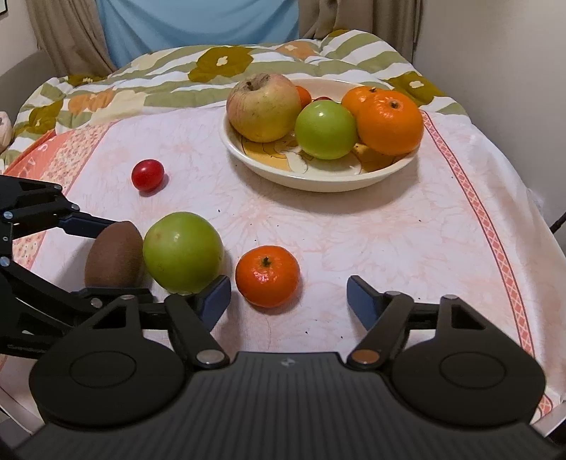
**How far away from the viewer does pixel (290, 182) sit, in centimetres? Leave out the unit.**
20.0

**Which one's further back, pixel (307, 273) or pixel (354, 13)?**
pixel (354, 13)

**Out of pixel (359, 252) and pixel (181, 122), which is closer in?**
pixel (359, 252)

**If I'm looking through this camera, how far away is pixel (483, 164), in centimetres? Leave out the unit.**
23.8

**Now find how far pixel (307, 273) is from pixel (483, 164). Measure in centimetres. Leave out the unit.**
24.2

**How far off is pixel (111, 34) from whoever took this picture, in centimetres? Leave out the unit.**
102.1

